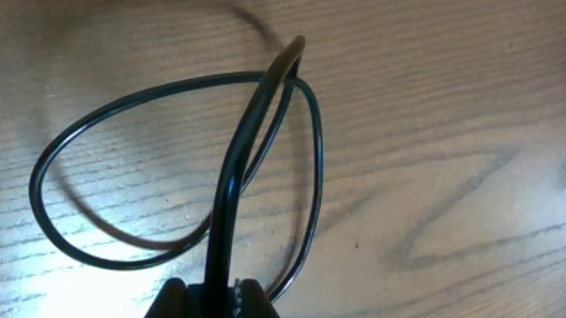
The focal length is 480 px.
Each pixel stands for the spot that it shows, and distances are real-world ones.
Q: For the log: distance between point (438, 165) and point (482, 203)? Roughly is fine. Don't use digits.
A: Forty-seven millimetres
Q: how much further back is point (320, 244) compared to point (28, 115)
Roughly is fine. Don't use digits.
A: Eighty-two millimetres
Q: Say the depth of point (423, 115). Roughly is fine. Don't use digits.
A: Two hundred eighty-seven millimetres
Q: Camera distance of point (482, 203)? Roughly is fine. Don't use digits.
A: Three hundred twenty-three millimetres
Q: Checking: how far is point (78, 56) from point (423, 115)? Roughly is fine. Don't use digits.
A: One hundred ninety-four millimetres
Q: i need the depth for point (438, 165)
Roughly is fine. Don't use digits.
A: Three hundred millimetres
